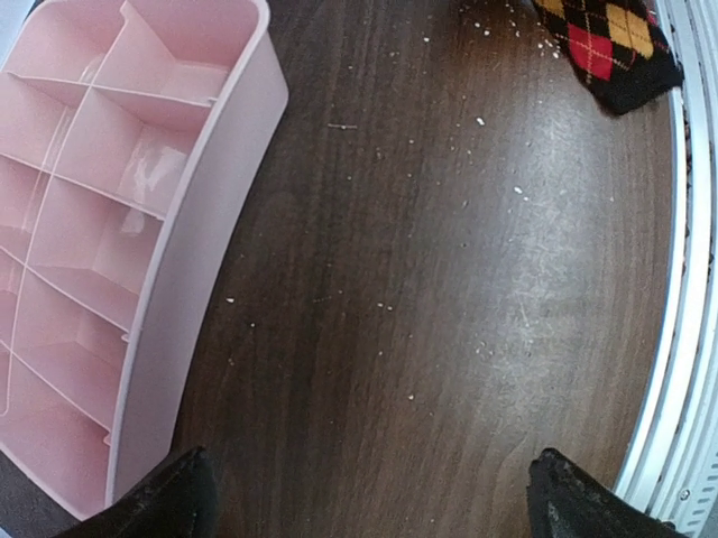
**Is 'go right' good advice for getting the gripper to the argyle sock at (611,44), judging by the camera view?**
yes

**If the next step is grabbing the argyle sock at (611,44), which way, right or left in the camera image, should the gripper head?**
right

